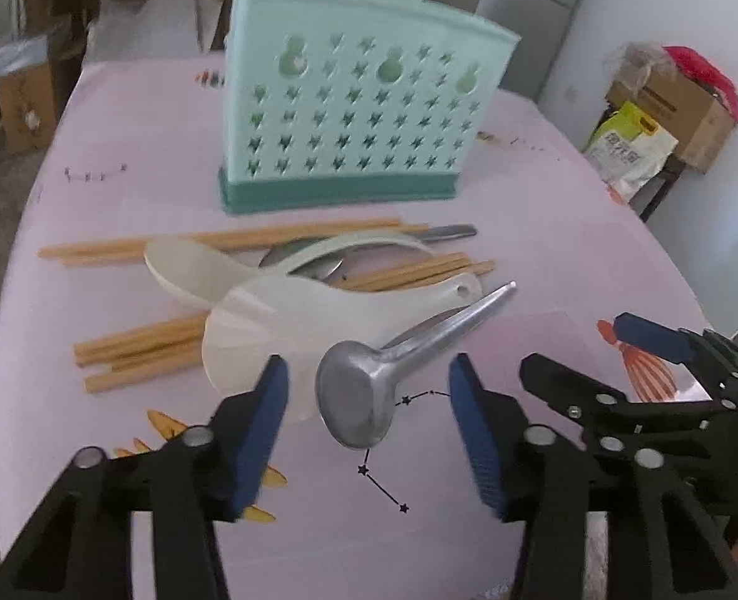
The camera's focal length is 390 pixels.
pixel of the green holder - (350, 103)
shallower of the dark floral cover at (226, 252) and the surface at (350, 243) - not in the image
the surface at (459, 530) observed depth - 165 millimetres
